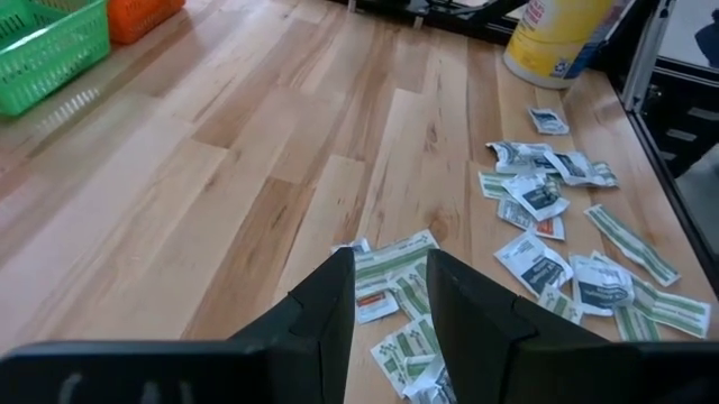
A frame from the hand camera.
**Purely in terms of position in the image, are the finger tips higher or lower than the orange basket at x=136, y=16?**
lower

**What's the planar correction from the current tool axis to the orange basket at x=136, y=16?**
left: 10.2 in, then up: 4.6 in

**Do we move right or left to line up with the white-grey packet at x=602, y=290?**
right

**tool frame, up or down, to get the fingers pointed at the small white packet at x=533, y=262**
down

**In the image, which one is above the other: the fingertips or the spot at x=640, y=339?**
the fingertips

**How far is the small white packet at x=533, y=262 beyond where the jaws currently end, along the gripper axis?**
6.6 in

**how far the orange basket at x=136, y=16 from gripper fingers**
17.7 in

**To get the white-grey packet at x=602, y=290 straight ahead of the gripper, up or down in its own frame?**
down

